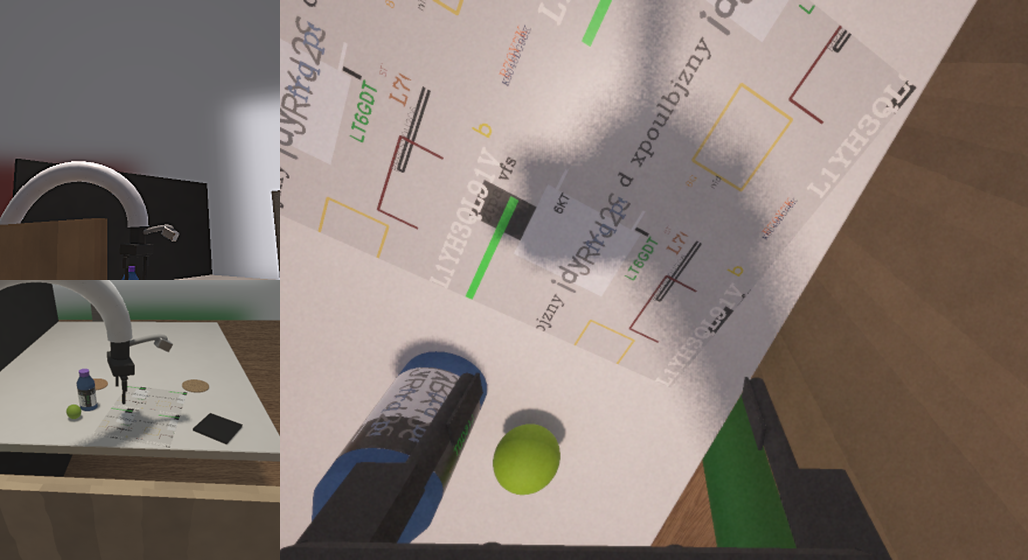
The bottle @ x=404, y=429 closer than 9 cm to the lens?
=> no
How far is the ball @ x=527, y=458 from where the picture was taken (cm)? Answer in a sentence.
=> The photo places the ball @ x=527, y=458 at a depth of 25.1 cm.
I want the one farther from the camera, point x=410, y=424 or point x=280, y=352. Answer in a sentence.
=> When point x=410, y=424 and point x=280, y=352 are compared by camera distance, the farther is point x=280, y=352.
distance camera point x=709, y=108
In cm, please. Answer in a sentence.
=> The z-distance from the camera to point x=709, y=108 is 19.3 cm.
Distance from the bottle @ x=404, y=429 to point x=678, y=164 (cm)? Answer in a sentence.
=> The 3D distance between point x=678, y=164 and the bottle @ x=404, y=429 comes to 18.8 cm.
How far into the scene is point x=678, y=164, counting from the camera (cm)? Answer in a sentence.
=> The range from the camera to point x=678, y=164 is 20.4 cm.
